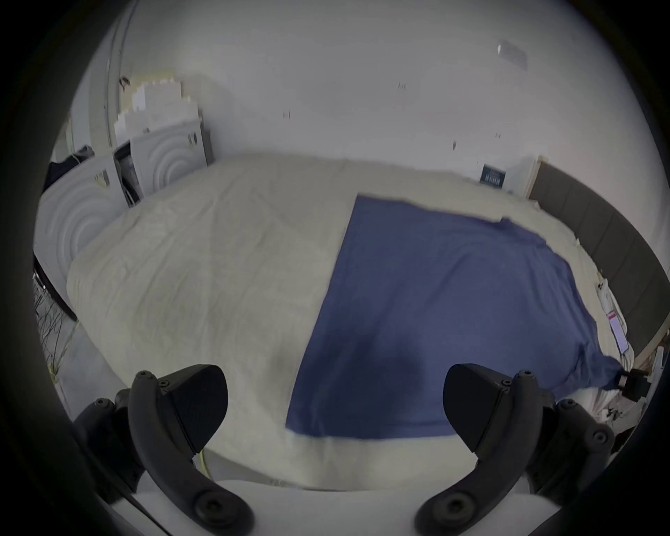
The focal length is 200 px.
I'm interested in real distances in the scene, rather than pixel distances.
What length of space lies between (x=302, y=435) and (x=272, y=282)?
20.5 centimetres

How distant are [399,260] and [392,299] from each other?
3.47 inches

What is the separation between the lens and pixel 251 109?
904 millimetres

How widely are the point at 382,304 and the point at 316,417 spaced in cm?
16.4

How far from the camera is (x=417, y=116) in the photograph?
31.48 inches

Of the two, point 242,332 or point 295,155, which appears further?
point 295,155

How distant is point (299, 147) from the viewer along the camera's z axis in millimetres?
1045

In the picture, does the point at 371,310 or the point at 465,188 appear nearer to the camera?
the point at 371,310

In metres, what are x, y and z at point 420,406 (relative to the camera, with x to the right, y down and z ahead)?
(0.090, 0.145, 0.163)

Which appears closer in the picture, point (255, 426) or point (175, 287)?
point (255, 426)

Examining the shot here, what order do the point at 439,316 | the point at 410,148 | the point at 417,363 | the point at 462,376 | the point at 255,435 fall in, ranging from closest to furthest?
the point at 462,376, the point at 255,435, the point at 417,363, the point at 439,316, the point at 410,148

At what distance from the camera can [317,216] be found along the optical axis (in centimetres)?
42.2

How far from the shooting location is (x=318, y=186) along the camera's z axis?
0.561m

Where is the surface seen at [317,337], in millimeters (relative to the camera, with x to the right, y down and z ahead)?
(-22, 81, 222)

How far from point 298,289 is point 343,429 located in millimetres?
187

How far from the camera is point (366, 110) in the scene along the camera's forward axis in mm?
840

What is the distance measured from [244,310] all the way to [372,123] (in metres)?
1.113

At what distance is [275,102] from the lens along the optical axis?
866 mm

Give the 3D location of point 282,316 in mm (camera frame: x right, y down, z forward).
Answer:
(-67, 61, 240)

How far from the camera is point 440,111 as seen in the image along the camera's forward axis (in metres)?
0.744

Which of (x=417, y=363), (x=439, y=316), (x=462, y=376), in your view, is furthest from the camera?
(x=439, y=316)

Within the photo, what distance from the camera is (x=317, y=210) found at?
0.443m

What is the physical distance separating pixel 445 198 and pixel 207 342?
2.363ft
